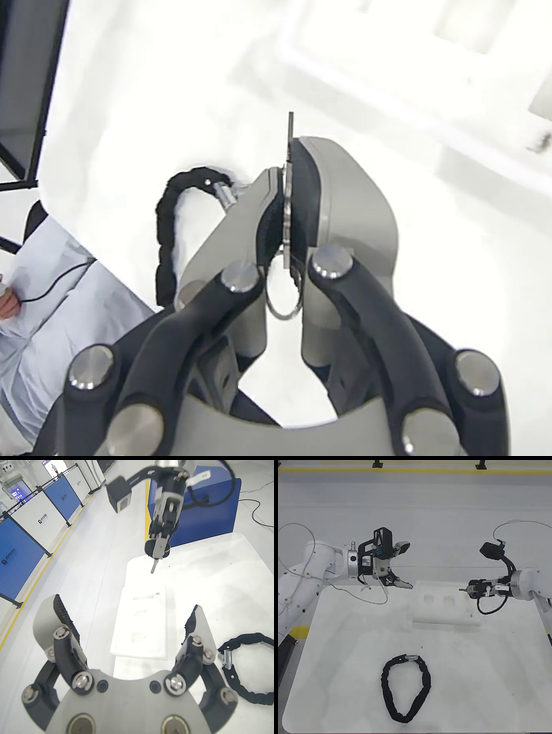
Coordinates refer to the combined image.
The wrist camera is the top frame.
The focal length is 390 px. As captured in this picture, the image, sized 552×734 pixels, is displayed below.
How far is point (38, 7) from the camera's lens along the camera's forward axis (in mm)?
1014

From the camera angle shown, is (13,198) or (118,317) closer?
(118,317)

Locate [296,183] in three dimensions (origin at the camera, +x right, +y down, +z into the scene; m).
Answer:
(0.005, -0.013, 0.113)

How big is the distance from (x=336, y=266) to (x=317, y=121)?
1.158 feet

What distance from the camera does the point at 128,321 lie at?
2.763 ft

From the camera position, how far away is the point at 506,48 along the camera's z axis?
0.279 m

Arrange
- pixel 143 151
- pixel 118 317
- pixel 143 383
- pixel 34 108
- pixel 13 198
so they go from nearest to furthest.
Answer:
pixel 143 383
pixel 143 151
pixel 118 317
pixel 34 108
pixel 13 198

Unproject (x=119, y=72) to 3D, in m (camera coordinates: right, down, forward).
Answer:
(-0.234, -0.229, 0.560)

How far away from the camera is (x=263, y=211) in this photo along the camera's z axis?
0.107 meters

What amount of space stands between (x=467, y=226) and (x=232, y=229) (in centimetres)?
31.1

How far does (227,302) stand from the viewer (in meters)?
0.083

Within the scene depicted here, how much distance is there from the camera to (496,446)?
6.5cm

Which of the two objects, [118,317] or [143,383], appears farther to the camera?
[118,317]

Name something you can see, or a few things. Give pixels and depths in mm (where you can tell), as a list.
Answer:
- foam tray (508, 28): 276 mm
- key (287, 175)

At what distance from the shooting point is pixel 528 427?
36.2 centimetres

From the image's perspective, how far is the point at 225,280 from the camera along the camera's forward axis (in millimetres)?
87

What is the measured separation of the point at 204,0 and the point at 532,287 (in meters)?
0.478

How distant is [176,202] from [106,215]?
0.181 meters
